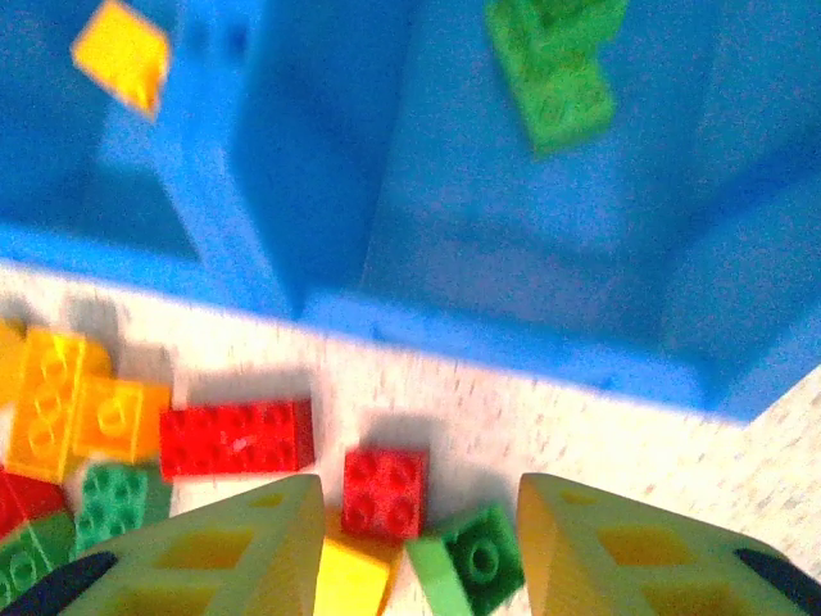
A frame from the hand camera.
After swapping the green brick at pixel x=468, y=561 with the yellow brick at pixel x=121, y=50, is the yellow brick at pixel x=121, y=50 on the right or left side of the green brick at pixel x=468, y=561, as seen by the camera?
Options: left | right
right
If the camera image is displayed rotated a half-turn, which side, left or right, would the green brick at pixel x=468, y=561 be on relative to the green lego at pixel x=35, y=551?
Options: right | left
left
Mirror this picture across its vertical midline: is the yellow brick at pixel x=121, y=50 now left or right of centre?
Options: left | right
right
